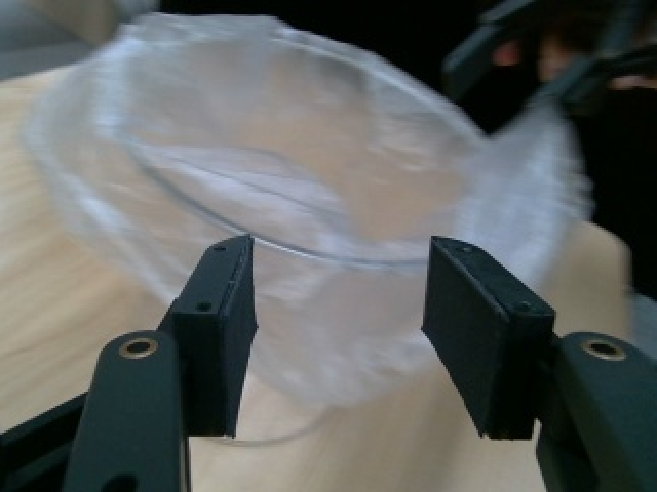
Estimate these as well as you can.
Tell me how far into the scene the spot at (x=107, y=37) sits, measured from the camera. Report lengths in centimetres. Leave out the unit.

178.0

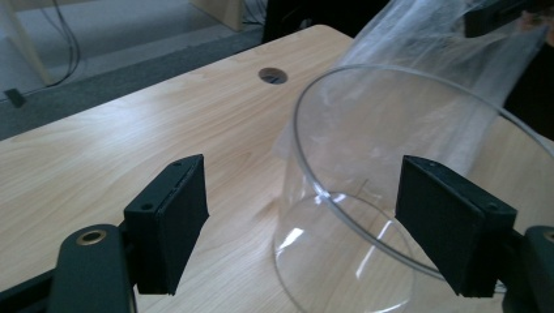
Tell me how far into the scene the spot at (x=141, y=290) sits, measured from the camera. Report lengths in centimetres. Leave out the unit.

7.1

